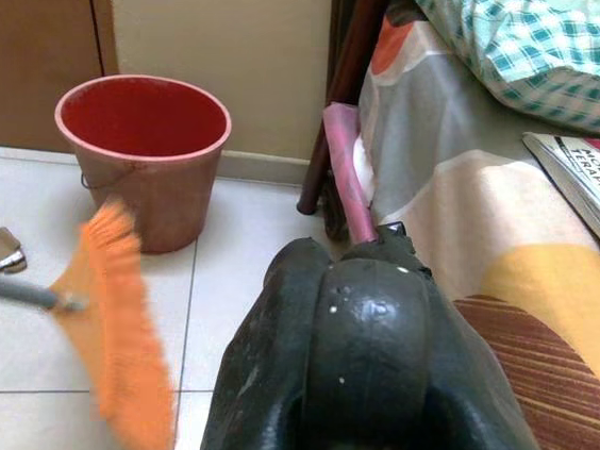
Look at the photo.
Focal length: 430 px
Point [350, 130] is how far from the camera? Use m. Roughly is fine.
0.80 m

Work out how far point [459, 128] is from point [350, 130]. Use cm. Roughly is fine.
34 cm

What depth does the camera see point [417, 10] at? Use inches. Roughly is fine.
25 in

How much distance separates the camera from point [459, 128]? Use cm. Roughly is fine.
48 cm

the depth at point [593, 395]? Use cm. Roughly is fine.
29 cm

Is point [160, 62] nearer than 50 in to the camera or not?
yes

